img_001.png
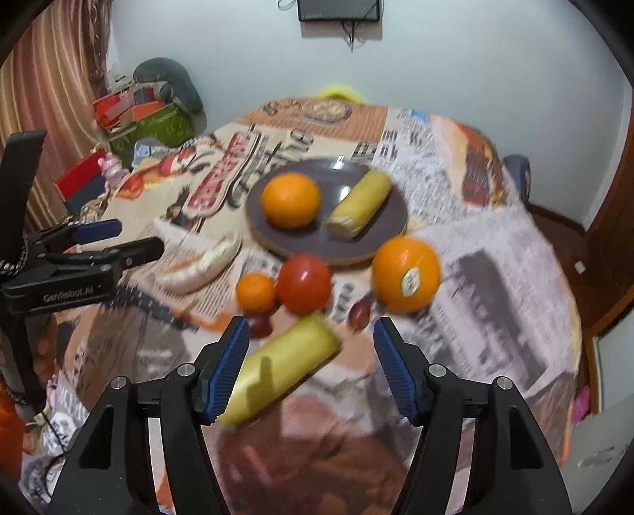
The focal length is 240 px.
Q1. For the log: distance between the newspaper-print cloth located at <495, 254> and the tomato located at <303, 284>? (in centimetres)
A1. 24.1 centimetres.

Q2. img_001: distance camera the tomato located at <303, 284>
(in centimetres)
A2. 18.9 centimetres.

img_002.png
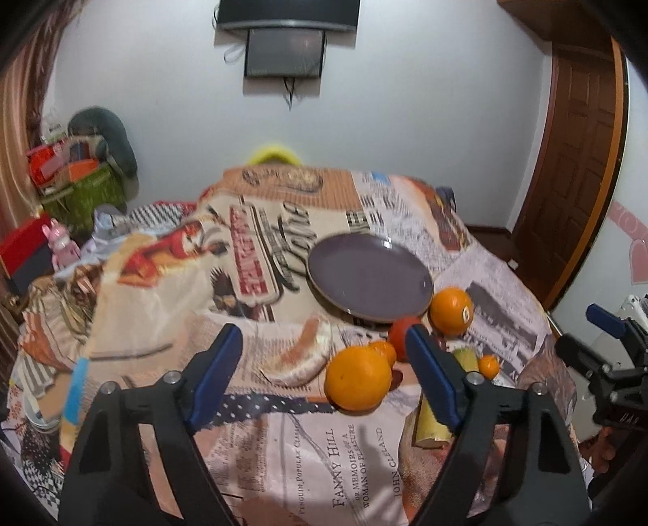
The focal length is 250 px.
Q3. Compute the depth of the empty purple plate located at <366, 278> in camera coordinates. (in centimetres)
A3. 36.2 centimetres.

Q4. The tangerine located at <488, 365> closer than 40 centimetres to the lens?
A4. Yes.

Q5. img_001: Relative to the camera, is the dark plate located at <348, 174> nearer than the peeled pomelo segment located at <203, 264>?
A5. No.

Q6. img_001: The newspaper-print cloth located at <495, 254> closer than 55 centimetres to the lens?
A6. Yes.

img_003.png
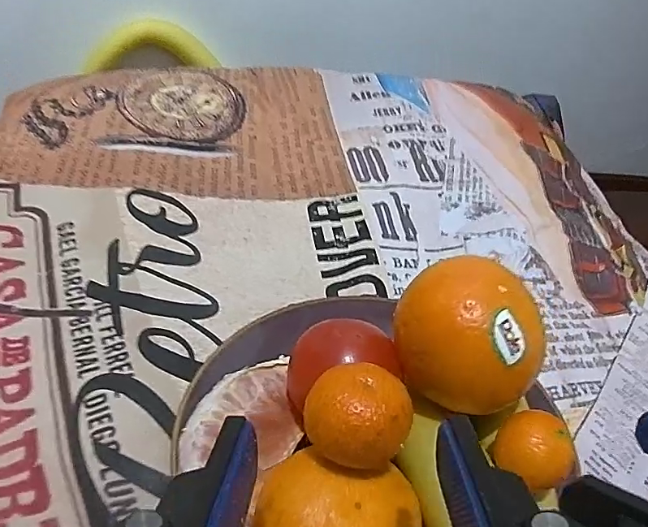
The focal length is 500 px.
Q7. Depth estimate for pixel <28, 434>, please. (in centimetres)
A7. 20.0 centimetres.

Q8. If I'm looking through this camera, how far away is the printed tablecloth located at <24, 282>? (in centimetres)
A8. 28.3 centimetres.

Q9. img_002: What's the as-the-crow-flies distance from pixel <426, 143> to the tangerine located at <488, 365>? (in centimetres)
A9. 148.4 centimetres.

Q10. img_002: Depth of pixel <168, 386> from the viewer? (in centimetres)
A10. 6.2 centimetres.

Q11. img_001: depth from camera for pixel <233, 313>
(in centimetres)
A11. 21.1 centimetres.

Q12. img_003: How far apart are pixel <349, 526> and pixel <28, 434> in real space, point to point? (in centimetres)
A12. 16.0 centimetres.

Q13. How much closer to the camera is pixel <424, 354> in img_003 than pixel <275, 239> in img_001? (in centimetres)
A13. 6.7 centimetres.

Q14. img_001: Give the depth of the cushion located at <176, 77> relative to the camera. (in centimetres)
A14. 98.8 centimetres.

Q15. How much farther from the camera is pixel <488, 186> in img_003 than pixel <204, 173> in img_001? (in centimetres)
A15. 6.0 centimetres.

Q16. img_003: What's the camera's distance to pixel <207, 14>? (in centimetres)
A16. 107.4 centimetres.

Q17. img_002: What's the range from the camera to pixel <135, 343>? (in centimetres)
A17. 23.0 centimetres.

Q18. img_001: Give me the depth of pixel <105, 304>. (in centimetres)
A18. 21.0 centimetres.

